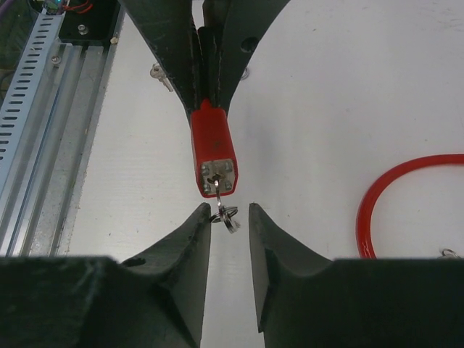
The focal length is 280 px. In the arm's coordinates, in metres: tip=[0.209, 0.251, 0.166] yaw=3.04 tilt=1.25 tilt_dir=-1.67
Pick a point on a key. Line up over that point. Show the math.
Key: at (154, 72)
Where the gripper would land: (231, 246)
Error right in the image ≈ -0.102 m
Error up in the image ≈ 0.219 m
Image right, in the arm's axes = (cos(yaw), sin(yaw)) = (cos(3.04), sin(3.04)) = (-0.995, 0.101)
Image up, in the arm's axes = (-sin(yaw), cos(yaw)) = (-0.101, -0.995)
Move = error right * image right + error up * image up = -0.102 * (-0.995, 0.101) + 0.219 * (-0.101, -0.995) = (0.079, -0.228) m
Goal = tip + move = (0.209, 0.251) + (0.079, -0.228) = (0.288, 0.023) m
Length of the move = sqrt(0.079^2 + (-0.228)^2) = 0.241 m
Lined up before the move (within 0.02 m)? 0.241 >= 0.02, so no
